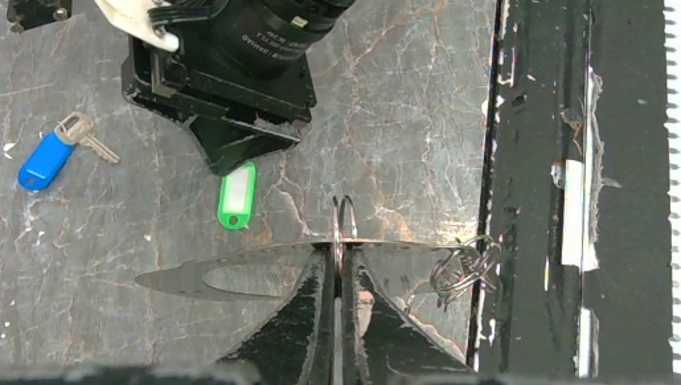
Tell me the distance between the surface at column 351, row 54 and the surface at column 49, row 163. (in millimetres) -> The 3D distance between the surface at column 351, row 54 and the surface at column 49, row 163 comes to 221 mm.
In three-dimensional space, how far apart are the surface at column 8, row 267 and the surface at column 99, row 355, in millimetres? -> From the surface at column 8, row 267 to the surface at column 99, row 355 it is 89 mm.
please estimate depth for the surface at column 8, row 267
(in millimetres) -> The camera sees the surface at column 8, row 267 at a depth of 377 mm.
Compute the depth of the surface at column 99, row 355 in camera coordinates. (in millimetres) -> Measured from the camera, the surface at column 99, row 355 is 357 mm away.
